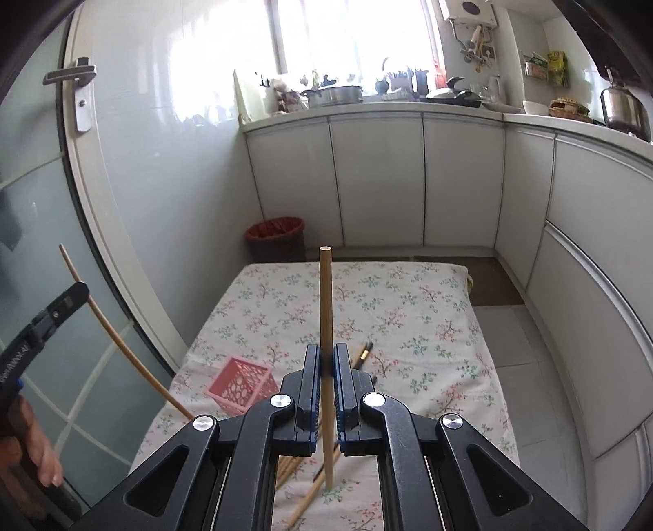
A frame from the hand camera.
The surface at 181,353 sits 0.527 metres from the camera.
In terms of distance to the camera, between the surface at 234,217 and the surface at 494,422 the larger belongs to the surface at 234,217.
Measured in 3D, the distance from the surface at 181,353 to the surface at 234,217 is 0.642 metres.
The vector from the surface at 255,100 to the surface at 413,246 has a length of 1.107 metres.
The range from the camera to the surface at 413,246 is 1.194 metres.
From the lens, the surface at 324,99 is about 0.864 metres away.
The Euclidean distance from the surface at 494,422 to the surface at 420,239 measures 1.012 metres.
